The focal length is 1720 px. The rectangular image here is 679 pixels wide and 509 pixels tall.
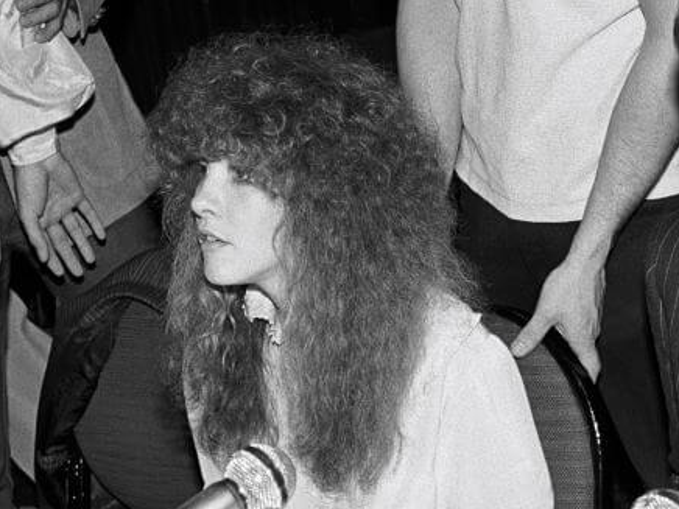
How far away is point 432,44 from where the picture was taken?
301 cm

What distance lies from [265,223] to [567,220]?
0.77 m

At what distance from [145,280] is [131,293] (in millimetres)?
26

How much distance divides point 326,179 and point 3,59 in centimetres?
93

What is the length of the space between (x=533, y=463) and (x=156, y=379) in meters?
0.72

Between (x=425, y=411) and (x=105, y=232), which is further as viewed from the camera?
(x=105, y=232)

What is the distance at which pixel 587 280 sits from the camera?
2.55 metres

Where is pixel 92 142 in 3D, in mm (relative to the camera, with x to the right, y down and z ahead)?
(-432, -196, 3152)

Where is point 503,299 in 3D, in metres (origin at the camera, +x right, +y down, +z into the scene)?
(0.28, 0.08, 2.89)

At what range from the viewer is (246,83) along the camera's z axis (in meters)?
2.15

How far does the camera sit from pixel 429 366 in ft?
6.93

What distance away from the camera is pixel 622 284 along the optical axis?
8.61 feet

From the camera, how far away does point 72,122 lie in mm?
3128

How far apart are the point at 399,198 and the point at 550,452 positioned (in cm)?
37

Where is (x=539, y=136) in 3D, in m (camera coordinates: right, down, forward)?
(0.32, -0.19, 2.74)

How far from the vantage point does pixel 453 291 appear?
7.19ft

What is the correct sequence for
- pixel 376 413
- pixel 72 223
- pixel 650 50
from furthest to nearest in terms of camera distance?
pixel 72 223
pixel 650 50
pixel 376 413

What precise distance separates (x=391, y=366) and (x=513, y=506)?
23 cm

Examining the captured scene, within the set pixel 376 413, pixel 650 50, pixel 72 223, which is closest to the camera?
pixel 376 413

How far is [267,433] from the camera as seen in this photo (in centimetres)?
223

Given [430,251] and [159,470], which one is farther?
[159,470]

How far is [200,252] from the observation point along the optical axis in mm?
2249

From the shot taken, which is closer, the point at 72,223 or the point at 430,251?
the point at 430,251
